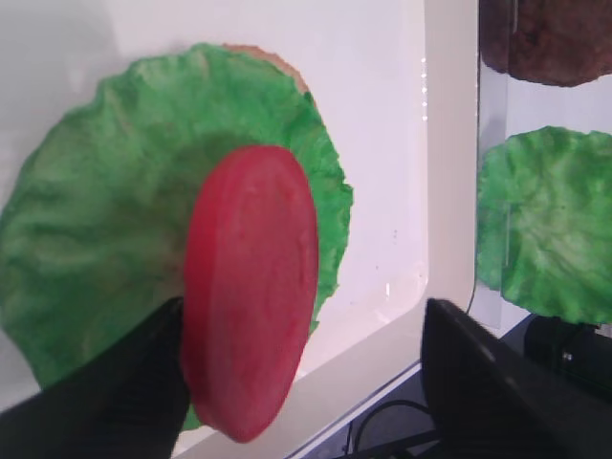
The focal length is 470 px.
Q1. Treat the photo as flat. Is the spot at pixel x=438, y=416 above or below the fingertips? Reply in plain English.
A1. In the photo, the spot at pixel x=438, y=416 is below the fingertips.

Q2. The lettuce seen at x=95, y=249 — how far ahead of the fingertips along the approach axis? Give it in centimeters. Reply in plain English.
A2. To be level with the lettuce seen at x=95, y=249, the gripper must still advance 1.3 centimeters.

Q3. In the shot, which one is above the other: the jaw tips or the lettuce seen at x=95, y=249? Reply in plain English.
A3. In the shot, the lettuce seen at x=95, y=249 is above the jaw tips.

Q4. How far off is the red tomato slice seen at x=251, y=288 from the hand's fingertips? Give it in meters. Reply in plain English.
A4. The red tomato slice seen at x=251, y=288 is located 0.018 meters from the end effector's fingertips.

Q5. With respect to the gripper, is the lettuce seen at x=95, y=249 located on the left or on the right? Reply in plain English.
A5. Relative to the end effector, the lettuce seen at x=95, y=249 falls on the left.

